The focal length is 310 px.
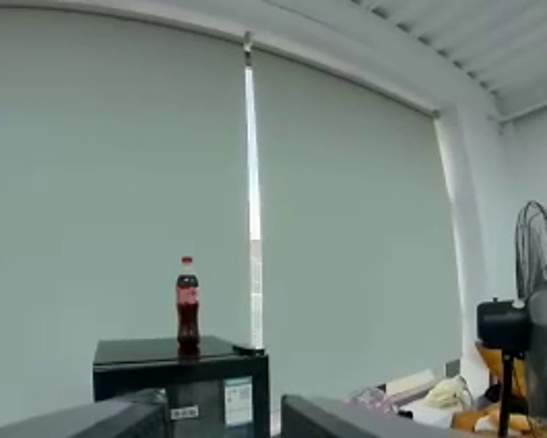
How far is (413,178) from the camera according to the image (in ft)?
7.179

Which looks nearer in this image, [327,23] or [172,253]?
[172,253]

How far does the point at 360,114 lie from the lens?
202.8 centimetres

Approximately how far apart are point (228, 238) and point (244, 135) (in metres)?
0.531

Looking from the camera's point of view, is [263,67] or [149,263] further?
[263,67]

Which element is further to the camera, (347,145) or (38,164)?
(347,145)

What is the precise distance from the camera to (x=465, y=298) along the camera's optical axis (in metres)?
2.233

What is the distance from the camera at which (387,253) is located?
185.5 cm

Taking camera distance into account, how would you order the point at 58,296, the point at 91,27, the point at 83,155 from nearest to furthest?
the point at 58,296
the point at 83,155
the point at 91,27

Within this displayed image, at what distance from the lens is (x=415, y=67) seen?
2.203 meters

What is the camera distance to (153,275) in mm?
1137

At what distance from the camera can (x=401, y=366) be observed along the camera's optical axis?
1.736 meters

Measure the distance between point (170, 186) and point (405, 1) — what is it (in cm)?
194.5

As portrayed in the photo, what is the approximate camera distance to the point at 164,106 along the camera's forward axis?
4.351 ft

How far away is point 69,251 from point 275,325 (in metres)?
0.925

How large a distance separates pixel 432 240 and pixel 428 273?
25.4 cm

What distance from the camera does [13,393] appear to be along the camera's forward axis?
76.2 cm

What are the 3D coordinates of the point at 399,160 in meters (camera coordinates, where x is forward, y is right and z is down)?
(2.141, 0.881, -0.416)

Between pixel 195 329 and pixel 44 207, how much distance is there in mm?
766

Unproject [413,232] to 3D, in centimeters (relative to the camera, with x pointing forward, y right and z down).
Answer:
(204.8, 94.8, 8.0)

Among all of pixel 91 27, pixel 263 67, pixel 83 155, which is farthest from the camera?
pixel 263 67

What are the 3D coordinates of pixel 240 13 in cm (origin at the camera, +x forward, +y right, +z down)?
(152.0, -14.9, -110.5)

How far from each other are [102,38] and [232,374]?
1535mm
